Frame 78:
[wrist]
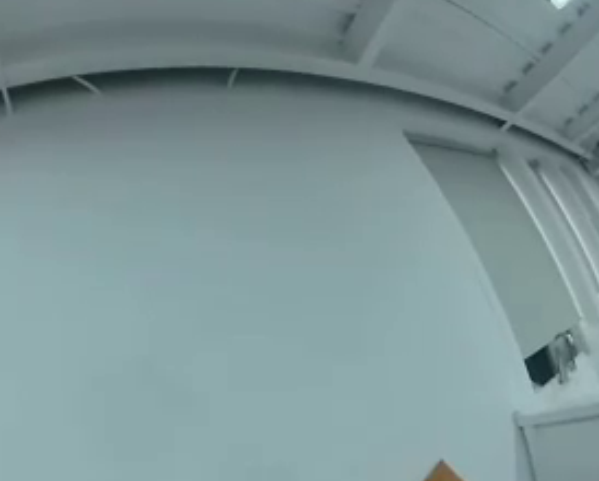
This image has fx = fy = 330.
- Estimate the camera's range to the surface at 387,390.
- Somewhere near 1.03 metres.
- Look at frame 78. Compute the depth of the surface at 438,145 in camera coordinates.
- It's 2.57 metres away.
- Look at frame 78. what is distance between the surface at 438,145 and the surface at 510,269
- Straight line: 1.04 metres.
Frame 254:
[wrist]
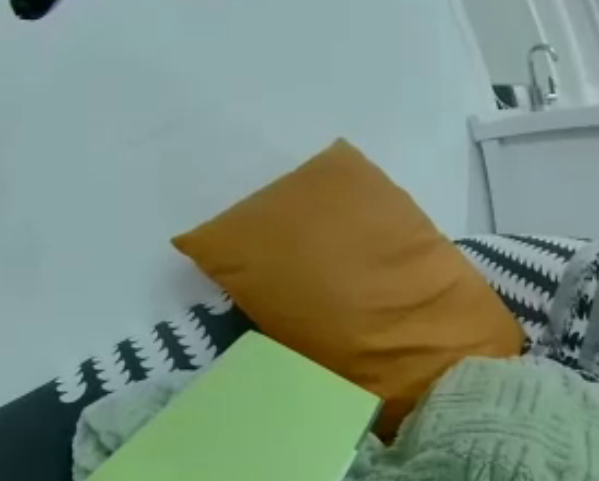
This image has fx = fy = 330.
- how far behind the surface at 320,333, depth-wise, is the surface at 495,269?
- Approximately 0.20 metres.
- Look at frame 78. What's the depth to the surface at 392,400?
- Maybe 1.02 metres.
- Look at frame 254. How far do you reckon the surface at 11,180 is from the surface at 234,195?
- Straight line: 0.36 metres.
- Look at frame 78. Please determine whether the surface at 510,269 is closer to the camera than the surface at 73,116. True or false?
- false
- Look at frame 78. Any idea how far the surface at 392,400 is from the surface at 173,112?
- roughly 1.43 metres
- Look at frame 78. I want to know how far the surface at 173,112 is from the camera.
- Approximately 1.39 metres.
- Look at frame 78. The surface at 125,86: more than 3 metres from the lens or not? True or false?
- false
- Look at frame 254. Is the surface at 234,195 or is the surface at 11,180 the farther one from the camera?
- Looks like the surface at 234,195.
